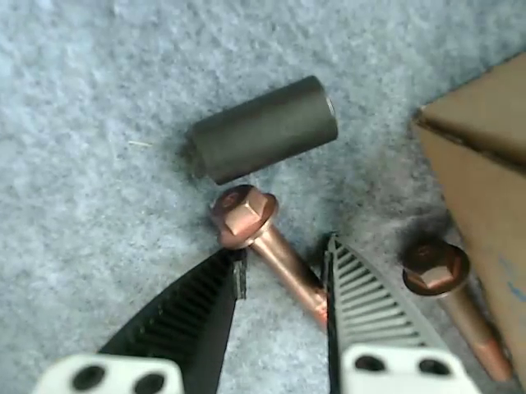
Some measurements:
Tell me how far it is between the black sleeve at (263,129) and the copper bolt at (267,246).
around 3.8 cm
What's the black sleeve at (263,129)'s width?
around 1.7 cm
